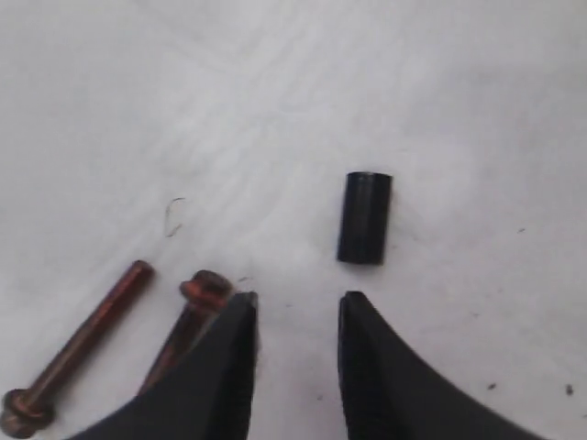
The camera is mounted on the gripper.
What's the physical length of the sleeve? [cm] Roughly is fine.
Roughly 3 cm
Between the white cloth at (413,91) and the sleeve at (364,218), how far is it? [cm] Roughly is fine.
Roughly 5 cm
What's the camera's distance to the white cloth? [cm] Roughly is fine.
Roughly 18 cm
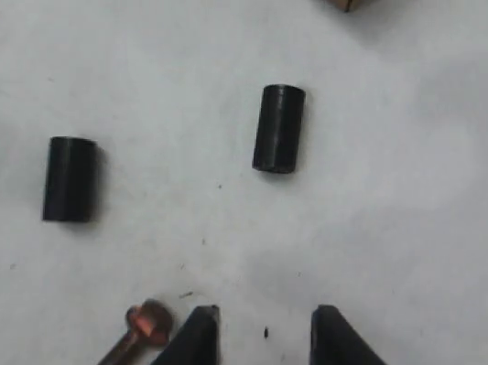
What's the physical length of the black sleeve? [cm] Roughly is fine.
Roughly 4 cm
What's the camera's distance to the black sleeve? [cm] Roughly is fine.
Roughly 19 cm
